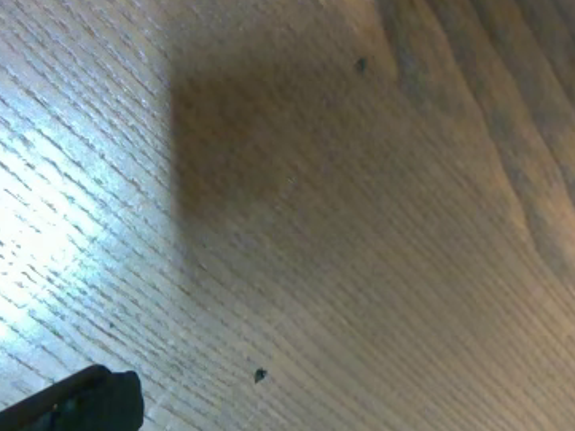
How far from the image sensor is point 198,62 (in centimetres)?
14.5

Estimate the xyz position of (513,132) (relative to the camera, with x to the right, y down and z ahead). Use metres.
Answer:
(0.074, -0.027, 0.160)

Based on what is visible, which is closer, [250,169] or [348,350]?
[250,169]

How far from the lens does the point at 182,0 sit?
0.460 feet

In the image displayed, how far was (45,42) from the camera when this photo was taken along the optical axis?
140 mm

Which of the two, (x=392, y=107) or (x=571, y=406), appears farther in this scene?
(x=571, y=406)

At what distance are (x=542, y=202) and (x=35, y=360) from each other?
0.544ft

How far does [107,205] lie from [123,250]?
0.044 ft

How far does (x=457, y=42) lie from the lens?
0.150 metres

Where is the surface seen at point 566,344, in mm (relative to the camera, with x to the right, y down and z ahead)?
(108, 50, 186)

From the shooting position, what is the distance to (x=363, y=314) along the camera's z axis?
0.171 metres

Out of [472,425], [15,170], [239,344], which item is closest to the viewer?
[15,170]

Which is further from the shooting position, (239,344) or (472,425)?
(472,425)

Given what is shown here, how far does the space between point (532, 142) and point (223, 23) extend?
4.06 inches

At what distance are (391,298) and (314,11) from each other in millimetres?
92

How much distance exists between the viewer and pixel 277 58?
0.146 meters

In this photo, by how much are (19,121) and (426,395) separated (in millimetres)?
153

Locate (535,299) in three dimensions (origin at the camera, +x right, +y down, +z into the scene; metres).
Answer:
(0.091, 0.031, 0.178)

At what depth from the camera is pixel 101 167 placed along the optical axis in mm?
149

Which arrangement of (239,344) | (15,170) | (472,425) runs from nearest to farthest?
(15,170) < (239,344) < (472,425)

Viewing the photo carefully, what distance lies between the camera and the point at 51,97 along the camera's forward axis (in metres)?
0.144

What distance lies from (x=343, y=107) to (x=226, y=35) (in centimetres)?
3.7

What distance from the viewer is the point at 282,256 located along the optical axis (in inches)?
6.39
